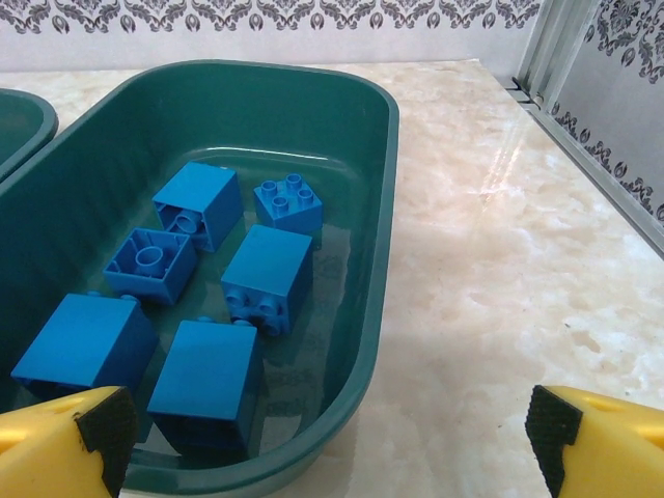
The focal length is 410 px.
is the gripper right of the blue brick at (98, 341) yes
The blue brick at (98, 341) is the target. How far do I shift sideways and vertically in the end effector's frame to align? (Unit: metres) left: 0.092 m, down: 0.028 m
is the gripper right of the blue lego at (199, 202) yes
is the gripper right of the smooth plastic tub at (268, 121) yes
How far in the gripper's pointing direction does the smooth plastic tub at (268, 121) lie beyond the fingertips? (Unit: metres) 0.227 m
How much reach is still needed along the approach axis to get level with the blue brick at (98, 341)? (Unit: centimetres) 5.9 cm
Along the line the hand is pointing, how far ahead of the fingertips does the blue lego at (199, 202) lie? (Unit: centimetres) 13.9 cm
